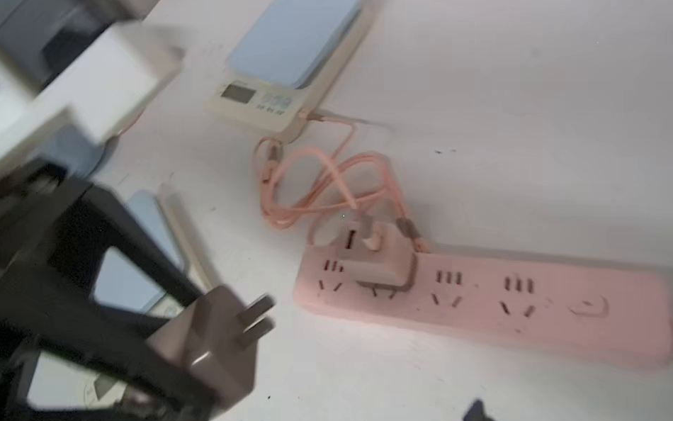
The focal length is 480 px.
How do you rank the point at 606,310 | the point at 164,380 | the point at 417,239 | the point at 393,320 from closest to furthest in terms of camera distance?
the point at 164,380, the point at 606,310, the point at 393,320, the point at 417,239

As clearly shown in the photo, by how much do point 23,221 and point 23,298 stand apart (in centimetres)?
2.7

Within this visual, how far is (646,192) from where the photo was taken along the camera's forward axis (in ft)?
1.05

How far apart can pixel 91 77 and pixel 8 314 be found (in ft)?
0.22

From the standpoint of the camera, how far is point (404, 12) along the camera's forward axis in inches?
19.69

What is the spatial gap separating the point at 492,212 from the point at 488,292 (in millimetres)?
73

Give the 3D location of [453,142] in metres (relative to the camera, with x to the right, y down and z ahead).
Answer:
(0.096, -0.054, 0.396)

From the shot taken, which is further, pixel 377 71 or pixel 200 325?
pixel 377 71

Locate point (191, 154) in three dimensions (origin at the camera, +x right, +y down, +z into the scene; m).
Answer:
(-0.163, -0.060, 0.527)

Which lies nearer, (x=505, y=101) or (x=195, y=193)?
(x=505, y=101)

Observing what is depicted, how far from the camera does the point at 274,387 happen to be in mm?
358

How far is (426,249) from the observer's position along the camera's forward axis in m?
0.35

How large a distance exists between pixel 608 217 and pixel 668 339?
87mm

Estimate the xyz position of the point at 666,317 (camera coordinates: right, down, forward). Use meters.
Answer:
(0.172, 0.051, 0.261)

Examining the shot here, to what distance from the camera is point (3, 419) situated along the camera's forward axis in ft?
0.49

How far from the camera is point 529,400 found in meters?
0.29

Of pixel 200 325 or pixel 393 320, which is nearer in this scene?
pixel 200 325

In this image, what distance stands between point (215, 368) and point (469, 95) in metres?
0.33

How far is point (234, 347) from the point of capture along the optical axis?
175mm

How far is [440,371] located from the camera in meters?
0.32

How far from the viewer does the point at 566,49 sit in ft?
1.30

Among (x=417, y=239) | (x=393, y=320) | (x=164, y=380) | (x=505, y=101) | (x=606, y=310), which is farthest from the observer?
(x=505, y=101)

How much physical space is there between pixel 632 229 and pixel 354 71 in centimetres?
28.4
